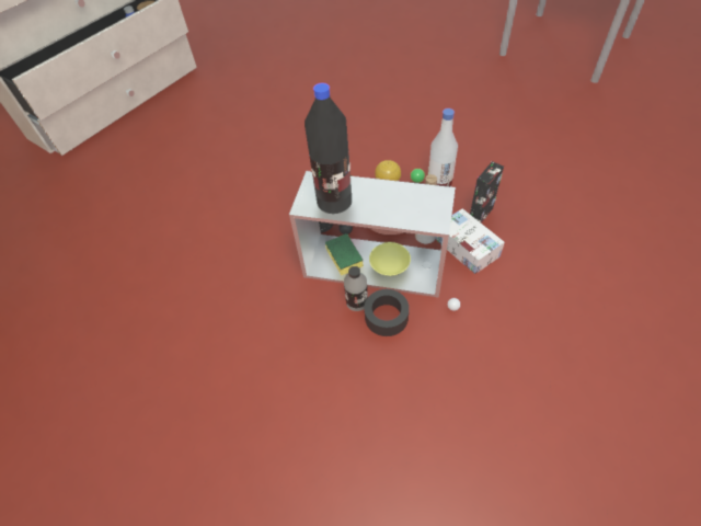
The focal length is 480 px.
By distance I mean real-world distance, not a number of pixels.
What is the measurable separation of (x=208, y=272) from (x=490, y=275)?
80.3 cm

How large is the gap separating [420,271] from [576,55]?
129.7cm

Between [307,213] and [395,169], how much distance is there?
0.470 metres

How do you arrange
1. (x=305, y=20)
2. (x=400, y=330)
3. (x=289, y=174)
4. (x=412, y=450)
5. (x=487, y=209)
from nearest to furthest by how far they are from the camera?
(x=412, y=450), (x=400, y=330), (x=487, y=209), (x=289, y=174), (x=305, y=20)

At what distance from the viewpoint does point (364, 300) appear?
127.1cm

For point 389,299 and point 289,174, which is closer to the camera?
point 389,299

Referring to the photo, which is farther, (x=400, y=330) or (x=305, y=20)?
(x=305, y=20)

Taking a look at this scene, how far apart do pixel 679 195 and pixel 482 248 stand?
0.691m

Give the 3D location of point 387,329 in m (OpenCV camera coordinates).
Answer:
(0.092, 0.167, 1.216)

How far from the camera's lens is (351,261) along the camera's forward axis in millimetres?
1343

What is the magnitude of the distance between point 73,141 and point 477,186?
4.741ft

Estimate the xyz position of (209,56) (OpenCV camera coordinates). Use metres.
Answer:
(-0.620, -0.910, 2.130)

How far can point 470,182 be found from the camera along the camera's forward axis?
1.568 meters

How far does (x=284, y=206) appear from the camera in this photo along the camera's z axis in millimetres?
1549

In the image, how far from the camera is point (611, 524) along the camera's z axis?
96.5cm

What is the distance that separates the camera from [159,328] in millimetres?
1300

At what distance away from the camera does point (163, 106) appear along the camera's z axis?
6.294ft

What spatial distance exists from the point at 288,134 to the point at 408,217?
813 millimetres

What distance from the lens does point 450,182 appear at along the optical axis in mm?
1482

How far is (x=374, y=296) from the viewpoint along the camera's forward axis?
1.266 meters

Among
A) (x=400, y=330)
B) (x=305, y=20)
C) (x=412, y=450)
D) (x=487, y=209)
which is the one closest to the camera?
(x=412, y=450)

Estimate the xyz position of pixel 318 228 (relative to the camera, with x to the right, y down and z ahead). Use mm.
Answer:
(-94, -101, 1413)
